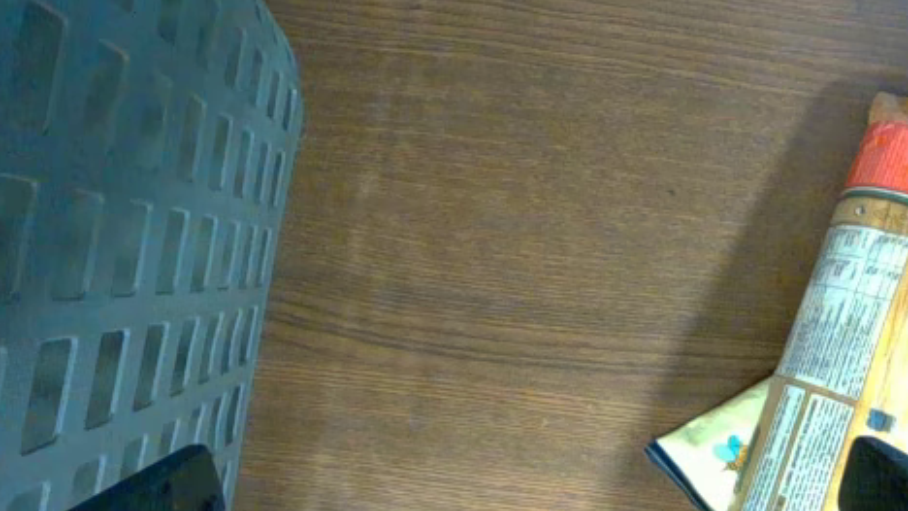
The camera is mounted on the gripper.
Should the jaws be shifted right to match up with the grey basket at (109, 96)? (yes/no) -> no
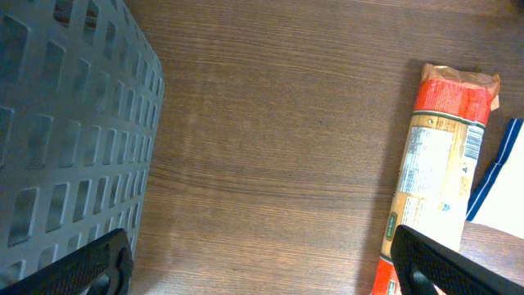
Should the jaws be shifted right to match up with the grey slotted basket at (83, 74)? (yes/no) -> no
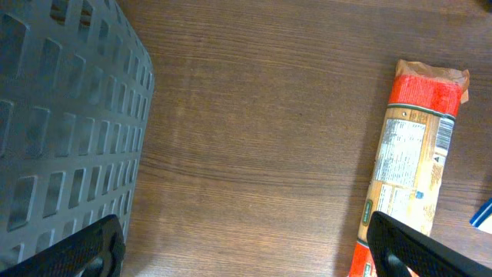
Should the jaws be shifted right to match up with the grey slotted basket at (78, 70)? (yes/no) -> no
